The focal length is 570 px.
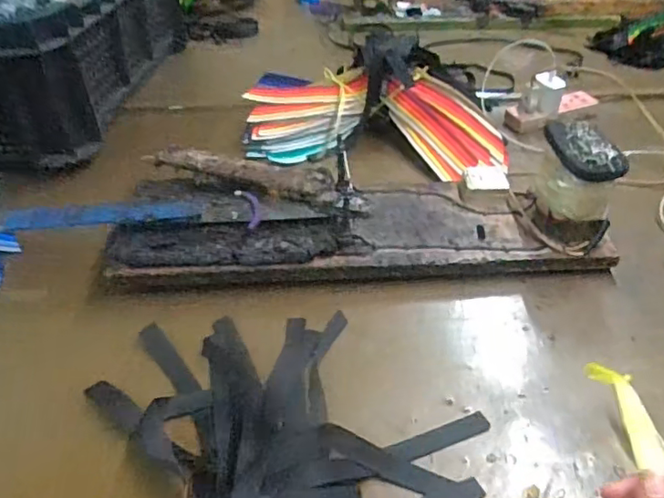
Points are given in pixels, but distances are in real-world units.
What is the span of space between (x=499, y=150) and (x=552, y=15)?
624 mm

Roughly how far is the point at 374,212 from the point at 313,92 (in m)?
0.291

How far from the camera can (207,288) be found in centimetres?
55.9

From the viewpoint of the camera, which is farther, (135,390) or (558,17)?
(558,17)

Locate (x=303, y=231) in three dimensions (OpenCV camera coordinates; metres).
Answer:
(-0.029, -0.018, 0.585)

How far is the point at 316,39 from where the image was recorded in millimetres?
1171

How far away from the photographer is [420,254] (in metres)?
0.570

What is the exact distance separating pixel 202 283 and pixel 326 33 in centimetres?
80.7

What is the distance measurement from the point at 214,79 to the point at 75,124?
1.067ft

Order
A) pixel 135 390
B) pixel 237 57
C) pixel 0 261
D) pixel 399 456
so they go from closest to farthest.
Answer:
pixel 399 456 < pixel 135 390 < pixel 0 261 < pixel 237 57

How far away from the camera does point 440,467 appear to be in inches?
16.40

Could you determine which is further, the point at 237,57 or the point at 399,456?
the point at 237,57

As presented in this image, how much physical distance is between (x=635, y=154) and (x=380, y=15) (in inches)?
26.67

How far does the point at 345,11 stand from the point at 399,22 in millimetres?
127

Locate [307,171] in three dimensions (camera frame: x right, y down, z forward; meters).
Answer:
(-0.025, -0.081, 0.600)

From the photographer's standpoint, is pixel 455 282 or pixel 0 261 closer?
pixel 455 282

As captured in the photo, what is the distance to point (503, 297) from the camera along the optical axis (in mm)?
548

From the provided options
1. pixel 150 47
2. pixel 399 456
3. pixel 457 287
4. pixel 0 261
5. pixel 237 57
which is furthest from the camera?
pixel 237 57

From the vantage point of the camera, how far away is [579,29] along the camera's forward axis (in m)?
1.168

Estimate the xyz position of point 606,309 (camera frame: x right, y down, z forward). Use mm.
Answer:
(263, 58, 533)

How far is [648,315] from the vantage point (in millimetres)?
522

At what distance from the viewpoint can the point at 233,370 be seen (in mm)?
501

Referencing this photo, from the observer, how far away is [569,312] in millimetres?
533
